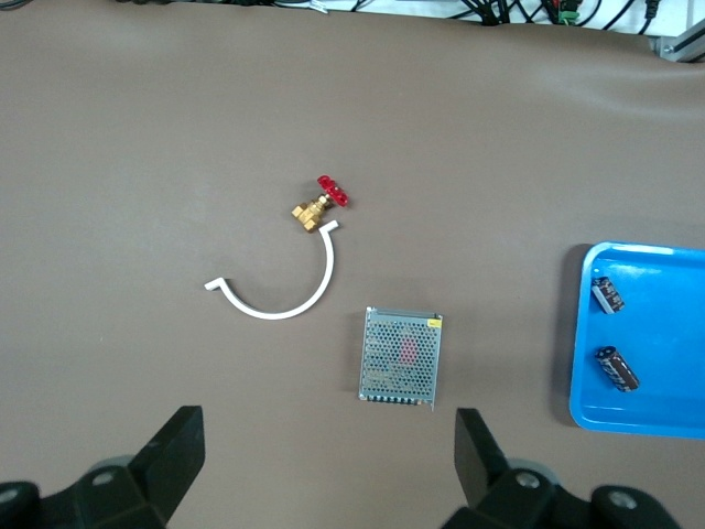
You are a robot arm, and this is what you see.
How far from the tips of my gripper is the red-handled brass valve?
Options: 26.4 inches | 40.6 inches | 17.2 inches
17.2 inches
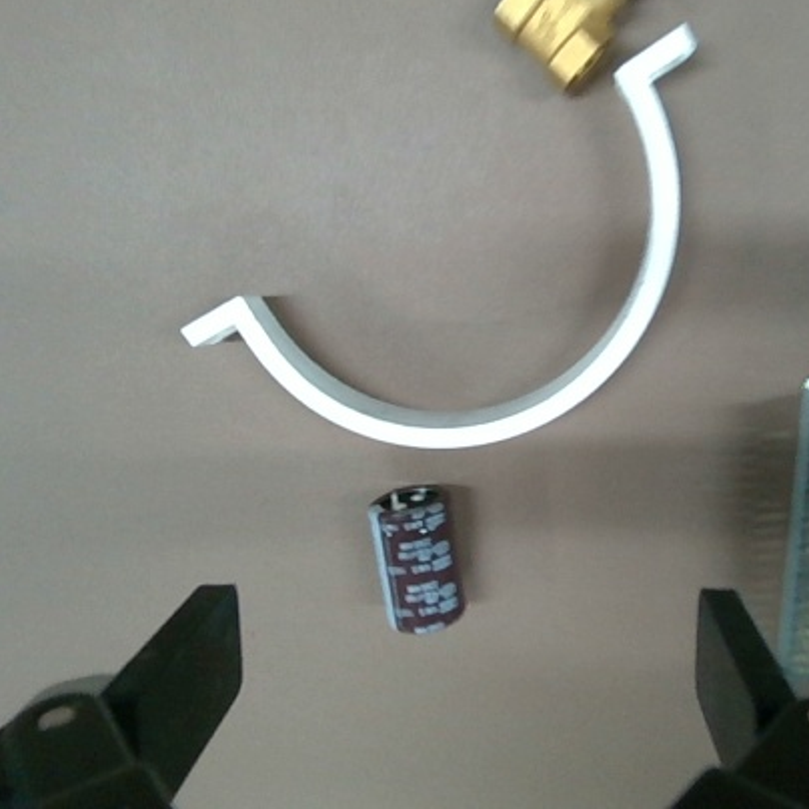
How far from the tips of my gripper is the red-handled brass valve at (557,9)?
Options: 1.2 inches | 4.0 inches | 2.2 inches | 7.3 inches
7.3 inches
